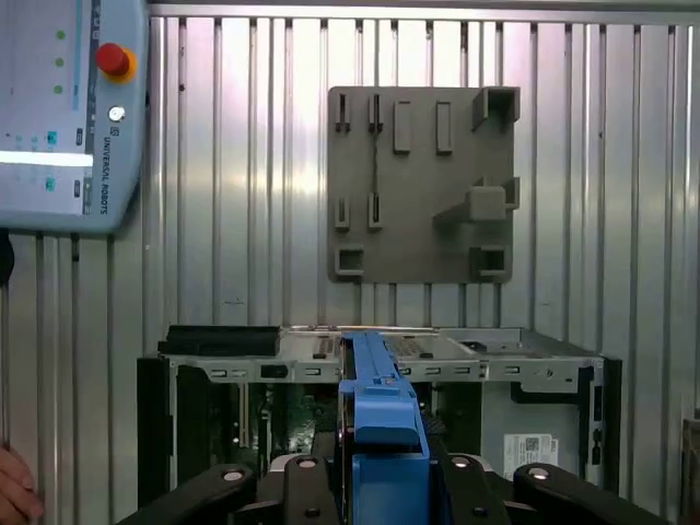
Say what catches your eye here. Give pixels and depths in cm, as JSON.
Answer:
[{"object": "slatted table", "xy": [241, 219], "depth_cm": 49.1}, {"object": "teach pendant", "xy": [66, 109], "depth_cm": 45.3}]

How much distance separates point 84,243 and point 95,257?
0.020 m

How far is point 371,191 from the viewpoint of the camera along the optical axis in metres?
0.481

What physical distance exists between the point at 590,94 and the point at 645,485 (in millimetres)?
458

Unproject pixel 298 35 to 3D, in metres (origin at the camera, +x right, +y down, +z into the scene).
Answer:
(-0.056, -0.263, 0.489)

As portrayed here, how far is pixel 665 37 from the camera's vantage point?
1.625ft

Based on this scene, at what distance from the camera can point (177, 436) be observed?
0.325 metres

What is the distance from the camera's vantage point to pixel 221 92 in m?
0.489

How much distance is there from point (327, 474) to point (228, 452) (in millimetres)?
410

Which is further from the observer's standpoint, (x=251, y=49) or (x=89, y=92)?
(x=251, y=49)

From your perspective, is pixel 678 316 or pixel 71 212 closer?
pixel 71 212

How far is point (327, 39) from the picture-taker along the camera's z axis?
0.490 metres

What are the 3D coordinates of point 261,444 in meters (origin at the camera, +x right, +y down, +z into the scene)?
(-0.081, 0.167, 0.408)

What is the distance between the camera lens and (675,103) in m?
0.497

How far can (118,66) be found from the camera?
43.0 centimetres

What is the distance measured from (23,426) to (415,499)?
546mm

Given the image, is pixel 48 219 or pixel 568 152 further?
pixel 568 152

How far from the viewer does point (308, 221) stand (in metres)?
0.492
